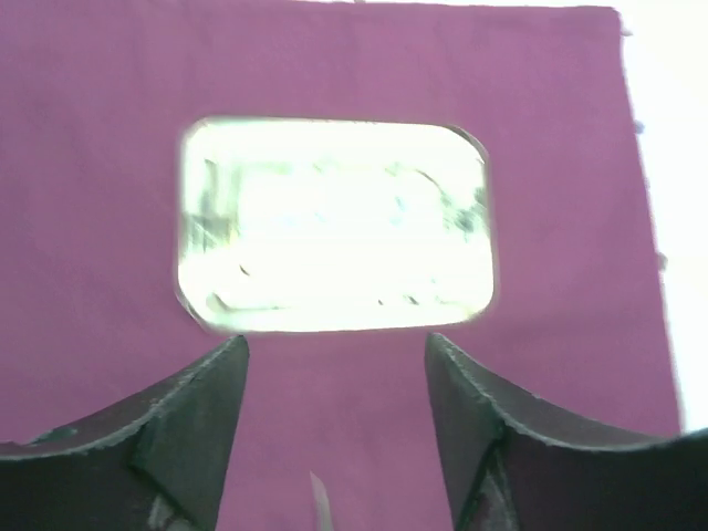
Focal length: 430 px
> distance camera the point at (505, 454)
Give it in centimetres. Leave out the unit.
7.3
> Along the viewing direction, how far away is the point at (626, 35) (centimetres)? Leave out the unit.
42.3
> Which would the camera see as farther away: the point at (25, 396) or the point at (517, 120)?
point at (517, 120)
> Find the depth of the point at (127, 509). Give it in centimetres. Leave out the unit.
6.9
